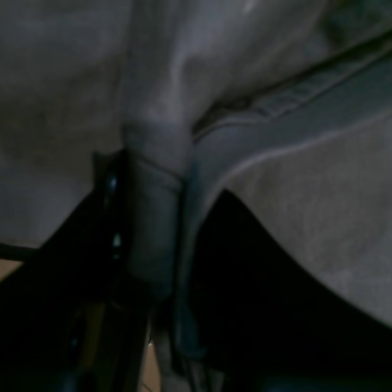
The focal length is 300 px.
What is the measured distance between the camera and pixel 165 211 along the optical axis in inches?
3.50

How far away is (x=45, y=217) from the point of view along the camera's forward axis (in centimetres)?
16.1

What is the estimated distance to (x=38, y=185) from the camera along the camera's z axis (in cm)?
15.5

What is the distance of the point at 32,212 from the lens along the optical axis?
15.9cm

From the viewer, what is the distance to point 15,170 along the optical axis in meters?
0.15

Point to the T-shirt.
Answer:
[30, 108]

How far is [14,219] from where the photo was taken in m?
0.16

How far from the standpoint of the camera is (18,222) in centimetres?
16.1

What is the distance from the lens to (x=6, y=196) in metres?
0.15
